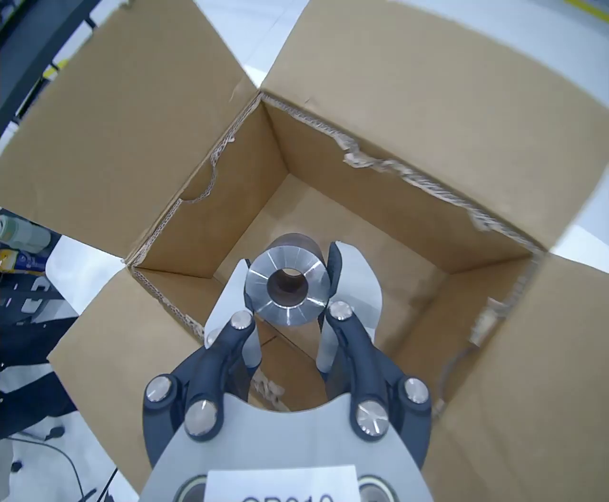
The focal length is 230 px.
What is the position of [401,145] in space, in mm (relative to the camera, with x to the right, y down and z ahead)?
(89, -88, 195)

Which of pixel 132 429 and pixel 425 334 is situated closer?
pixel 132 429

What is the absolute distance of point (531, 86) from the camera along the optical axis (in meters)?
0.162

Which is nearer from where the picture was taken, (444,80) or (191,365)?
(191,365)

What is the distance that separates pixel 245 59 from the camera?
1183 millimetres

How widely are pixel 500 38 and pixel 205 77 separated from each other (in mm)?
1678

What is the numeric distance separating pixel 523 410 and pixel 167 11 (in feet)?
1.264

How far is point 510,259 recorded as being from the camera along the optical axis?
7.50 inches

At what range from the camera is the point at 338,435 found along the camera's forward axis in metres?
0.057

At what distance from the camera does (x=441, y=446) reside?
15.0 centimetres

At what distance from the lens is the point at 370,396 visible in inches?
2.44

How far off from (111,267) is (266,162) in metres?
0.351

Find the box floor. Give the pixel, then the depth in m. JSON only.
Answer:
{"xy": [333, 223], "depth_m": 0.364}

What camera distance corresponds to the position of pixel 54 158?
0.165 metres

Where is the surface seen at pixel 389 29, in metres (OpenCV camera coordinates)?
(0.083, -0.198, 0.193)

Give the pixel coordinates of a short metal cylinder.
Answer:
(286,285)

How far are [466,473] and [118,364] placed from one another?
28.4 cm

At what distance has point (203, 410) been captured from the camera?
0.060 metres
